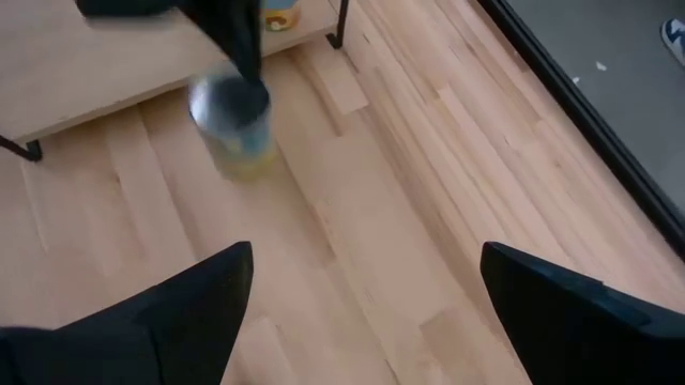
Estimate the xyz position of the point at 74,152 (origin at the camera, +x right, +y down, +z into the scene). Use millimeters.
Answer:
(-312, -51, 408)

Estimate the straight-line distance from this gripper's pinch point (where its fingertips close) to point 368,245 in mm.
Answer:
299

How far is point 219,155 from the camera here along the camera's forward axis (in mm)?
319

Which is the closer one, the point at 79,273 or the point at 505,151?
the point at 79,273

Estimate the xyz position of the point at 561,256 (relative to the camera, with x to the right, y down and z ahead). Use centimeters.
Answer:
(27.2, 7.4, 42.4)

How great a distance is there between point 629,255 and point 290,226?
1.390ft

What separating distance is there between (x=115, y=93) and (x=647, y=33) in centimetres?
237.2

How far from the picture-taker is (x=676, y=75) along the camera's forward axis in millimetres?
1676

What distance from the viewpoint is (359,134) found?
451mm

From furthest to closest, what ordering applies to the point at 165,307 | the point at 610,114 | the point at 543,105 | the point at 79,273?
the point at 610,114, the point at 543,105, the point at 79,273, the point at 165,307

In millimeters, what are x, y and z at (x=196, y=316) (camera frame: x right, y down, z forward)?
(-29, 25, 72)

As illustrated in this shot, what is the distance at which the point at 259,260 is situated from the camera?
38.7 cm

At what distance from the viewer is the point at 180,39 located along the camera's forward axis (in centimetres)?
42.1

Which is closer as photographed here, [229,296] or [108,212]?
[229,296]

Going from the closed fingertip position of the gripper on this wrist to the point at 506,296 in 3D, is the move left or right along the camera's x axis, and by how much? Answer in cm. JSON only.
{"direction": "right", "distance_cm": 3.5}

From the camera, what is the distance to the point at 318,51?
0.49 m

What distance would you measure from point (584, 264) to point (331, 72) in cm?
40.6

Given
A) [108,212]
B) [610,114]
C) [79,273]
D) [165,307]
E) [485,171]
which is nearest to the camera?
[165,307]

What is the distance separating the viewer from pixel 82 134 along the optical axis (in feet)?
1.37

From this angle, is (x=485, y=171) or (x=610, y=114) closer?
(x=485, y=171)

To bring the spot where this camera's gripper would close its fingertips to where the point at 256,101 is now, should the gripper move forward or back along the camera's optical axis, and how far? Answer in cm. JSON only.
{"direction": "forward", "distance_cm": 18.5}

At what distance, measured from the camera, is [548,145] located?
1.556ft

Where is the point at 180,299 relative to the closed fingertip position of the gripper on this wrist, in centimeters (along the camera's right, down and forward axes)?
(-4.2, 0.2, -4.1)

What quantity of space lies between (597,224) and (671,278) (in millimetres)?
105

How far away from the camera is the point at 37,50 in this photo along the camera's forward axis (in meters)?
0.40

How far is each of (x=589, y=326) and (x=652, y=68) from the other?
7.437 ft

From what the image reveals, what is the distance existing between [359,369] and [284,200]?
0.20 metres
